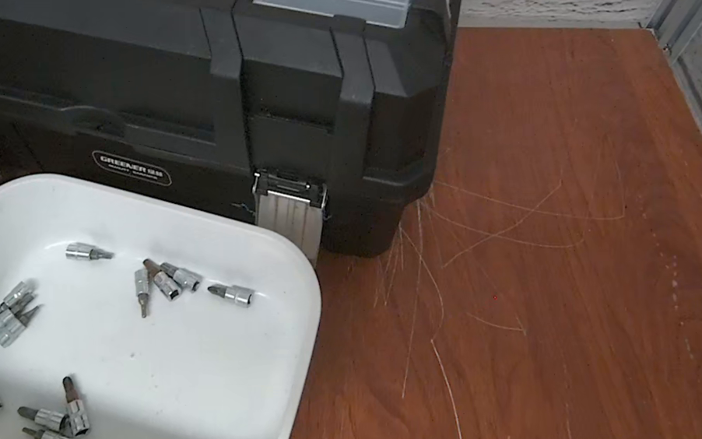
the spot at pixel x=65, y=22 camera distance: 27 centimetres
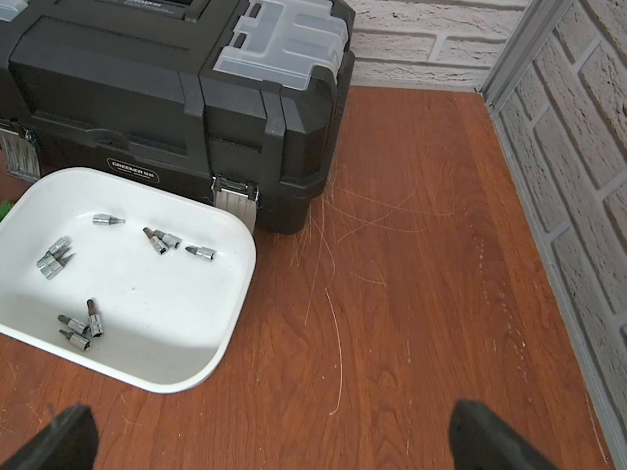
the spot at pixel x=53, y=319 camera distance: 36 centimetres
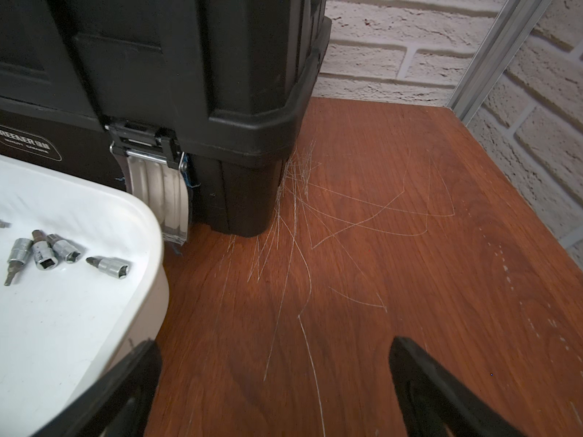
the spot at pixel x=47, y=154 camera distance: 16 centimetres
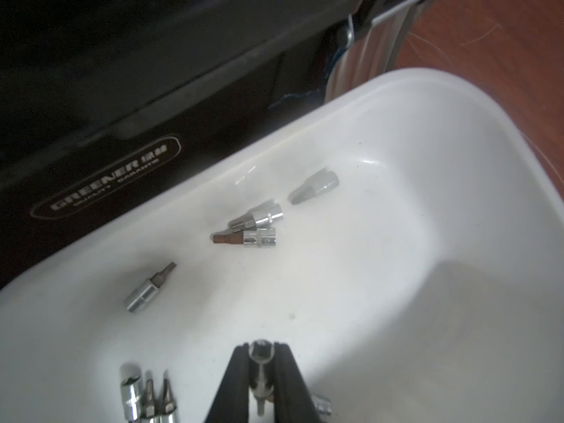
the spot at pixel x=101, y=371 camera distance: 13 centimetres
